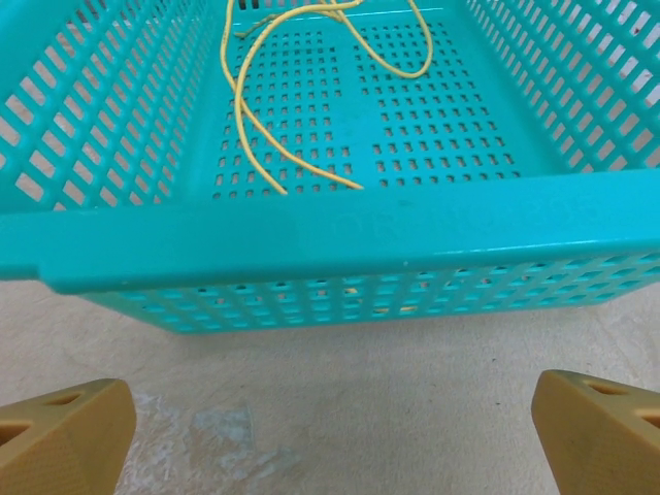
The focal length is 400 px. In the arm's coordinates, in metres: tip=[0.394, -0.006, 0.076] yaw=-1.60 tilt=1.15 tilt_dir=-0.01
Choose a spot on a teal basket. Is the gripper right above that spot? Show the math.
Teal basket: at (505, 165)
Spot straight below the gripper: (336, 452)
Gap right in the image: about 0.095 m
Gap up in the image: about 0.140 m
Image right, in the arm's axes = (cos(yaw), sin(yaw)) = (cos(-1.60), sin(-1.60)) = (-0.029, -1.000)
Image up, in the arm's axes = (-sin(yaw), cos(yaw)) = (1.000, -0.029)
Move = gap right * image right + gap up * image up = 0.095 * (-0.029, -1.000) + 0.140 * (1.000, -0.029) = (0.137, -0.099) m
Target = tip + move = (0.394, -0.006) + (0.137, -0.099) = (0.531, -0.105) m
Length of the move = sqrt(0.137^2 + (-0.099)^2) = 0.169 m
Lined up (within 0.02 m)? 0.169 >= 0.02, so no
